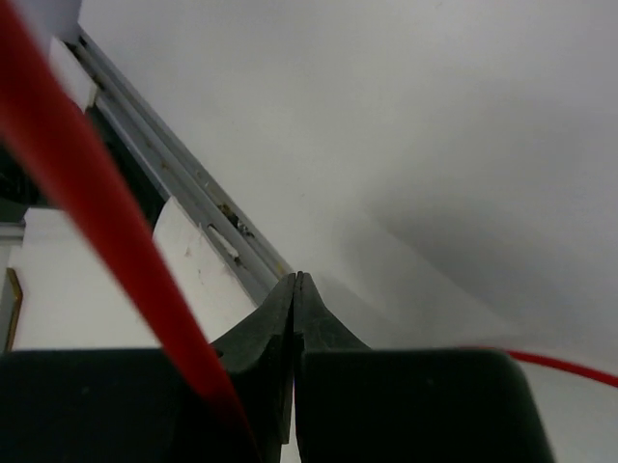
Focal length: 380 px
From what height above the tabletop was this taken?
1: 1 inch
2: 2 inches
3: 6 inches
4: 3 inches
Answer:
3
